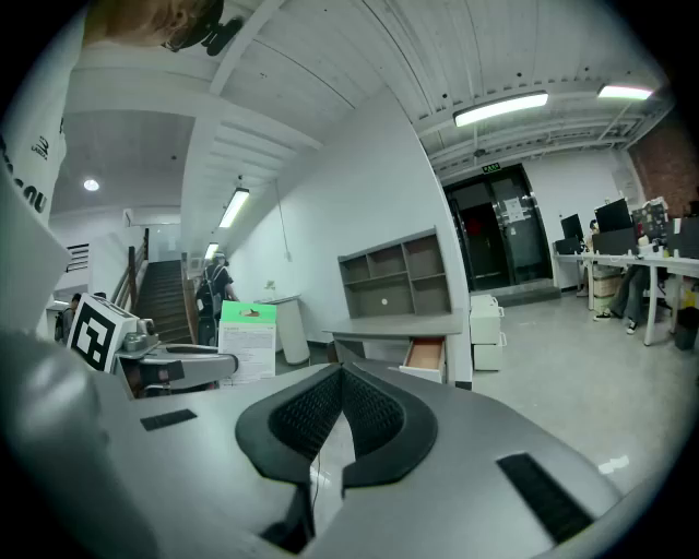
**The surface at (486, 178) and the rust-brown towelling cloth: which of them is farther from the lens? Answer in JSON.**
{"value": null}

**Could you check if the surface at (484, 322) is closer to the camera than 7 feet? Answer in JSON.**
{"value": true}

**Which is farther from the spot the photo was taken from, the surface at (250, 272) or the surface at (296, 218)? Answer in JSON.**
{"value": "surface at (250, 272)"}

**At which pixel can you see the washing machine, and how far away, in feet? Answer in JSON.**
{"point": null, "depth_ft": null}

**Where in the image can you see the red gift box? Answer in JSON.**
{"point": null}

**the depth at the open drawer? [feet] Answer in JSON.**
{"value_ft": 2.9}

